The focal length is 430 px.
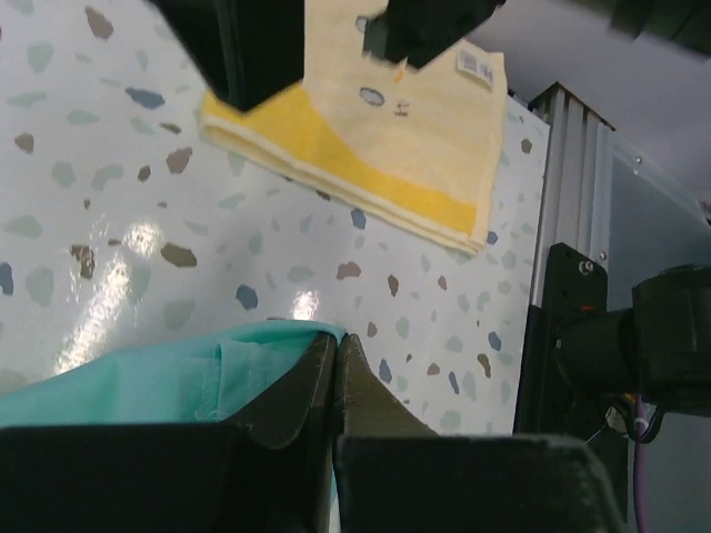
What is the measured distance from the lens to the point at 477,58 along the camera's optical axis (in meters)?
0.418

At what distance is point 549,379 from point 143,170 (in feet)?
1.060

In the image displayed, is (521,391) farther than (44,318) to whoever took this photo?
Yes

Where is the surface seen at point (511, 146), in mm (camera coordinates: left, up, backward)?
(-145, 121, -419)

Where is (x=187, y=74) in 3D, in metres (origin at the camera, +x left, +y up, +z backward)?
(0.115, 0.128, -0.281)

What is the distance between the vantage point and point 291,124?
296mm

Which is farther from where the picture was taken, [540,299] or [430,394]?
[540,299]

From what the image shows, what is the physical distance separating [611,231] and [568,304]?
0.427ft

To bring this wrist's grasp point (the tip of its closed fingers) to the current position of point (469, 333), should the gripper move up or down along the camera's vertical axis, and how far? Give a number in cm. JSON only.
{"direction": "down", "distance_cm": 2.5}

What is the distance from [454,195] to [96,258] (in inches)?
10.06

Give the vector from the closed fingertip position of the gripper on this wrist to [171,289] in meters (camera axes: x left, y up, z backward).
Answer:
(0.099, 0.014, -0.095)

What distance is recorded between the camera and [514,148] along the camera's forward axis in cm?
42.0

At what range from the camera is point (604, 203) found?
1.503 ft

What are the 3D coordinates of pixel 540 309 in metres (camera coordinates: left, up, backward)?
(-0.152, -0.033, -0.368)

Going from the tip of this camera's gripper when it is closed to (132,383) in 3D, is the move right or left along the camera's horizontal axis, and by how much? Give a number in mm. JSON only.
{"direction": "left", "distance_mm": 101}

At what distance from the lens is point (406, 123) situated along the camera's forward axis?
1.144 feet

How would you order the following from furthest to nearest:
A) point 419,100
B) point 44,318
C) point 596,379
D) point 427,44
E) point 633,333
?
point 419,100 → point 596,379 → point 633,333 → point 44,318 → point 427,44

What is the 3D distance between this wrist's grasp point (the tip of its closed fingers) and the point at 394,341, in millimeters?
158

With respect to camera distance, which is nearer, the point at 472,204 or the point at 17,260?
the point at 17,260

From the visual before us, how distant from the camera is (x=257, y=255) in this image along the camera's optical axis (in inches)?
10.68

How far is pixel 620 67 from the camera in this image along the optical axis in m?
0.440

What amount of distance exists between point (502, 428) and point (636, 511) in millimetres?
151

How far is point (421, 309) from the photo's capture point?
0.319 metres

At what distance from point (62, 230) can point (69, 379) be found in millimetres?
79

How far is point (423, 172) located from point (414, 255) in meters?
0.069

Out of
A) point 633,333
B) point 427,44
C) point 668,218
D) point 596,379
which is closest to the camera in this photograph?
point 427,44

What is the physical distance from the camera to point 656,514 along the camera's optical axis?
370 millimetres
